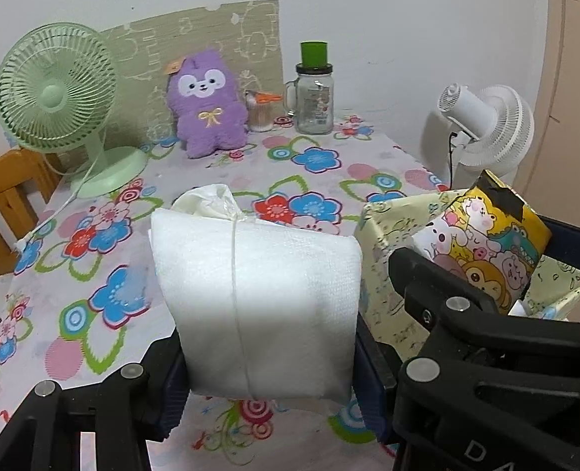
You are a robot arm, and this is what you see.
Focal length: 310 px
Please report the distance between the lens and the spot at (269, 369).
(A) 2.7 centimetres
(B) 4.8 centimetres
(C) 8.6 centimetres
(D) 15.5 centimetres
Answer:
(C)
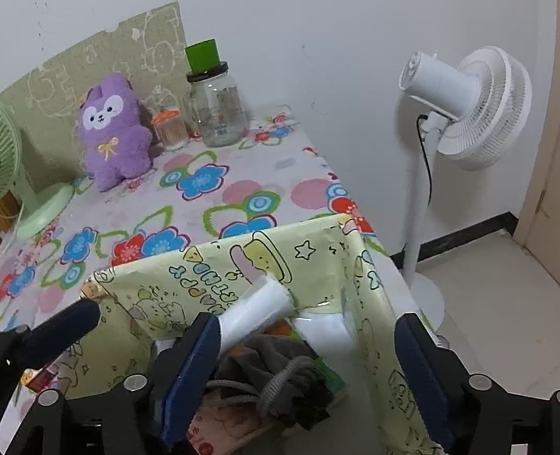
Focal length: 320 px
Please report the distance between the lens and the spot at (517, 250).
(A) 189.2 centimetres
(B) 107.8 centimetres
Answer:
(B)
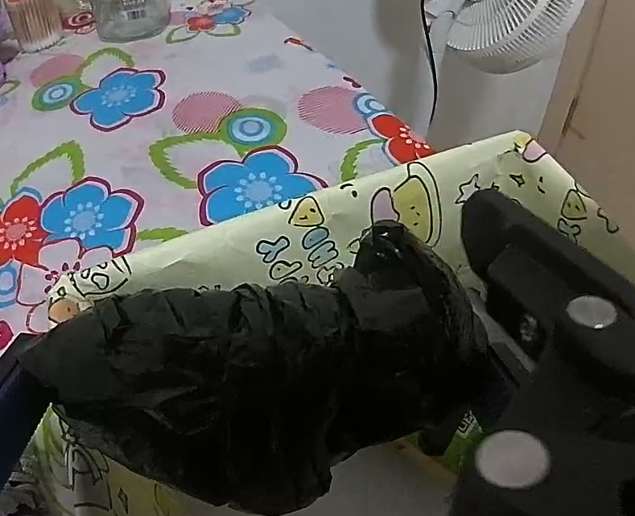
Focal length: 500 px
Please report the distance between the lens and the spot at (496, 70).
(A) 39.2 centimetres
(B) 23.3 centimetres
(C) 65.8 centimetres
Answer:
(C)
